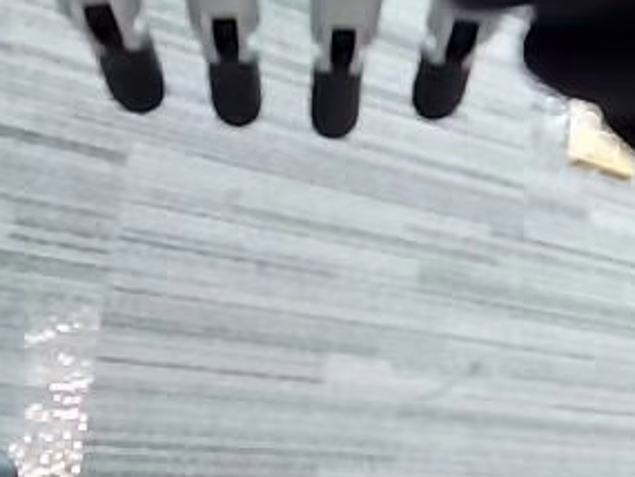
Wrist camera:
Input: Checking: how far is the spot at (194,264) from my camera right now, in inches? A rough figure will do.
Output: 26 inches
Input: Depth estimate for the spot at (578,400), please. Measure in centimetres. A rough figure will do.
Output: 83 centimetres
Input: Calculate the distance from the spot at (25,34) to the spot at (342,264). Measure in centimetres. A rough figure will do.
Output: 39 centimetres
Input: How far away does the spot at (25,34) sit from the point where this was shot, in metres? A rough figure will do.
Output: 0.64 metres
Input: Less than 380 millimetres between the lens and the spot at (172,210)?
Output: nope
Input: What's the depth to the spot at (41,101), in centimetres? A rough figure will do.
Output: 64 centimetres
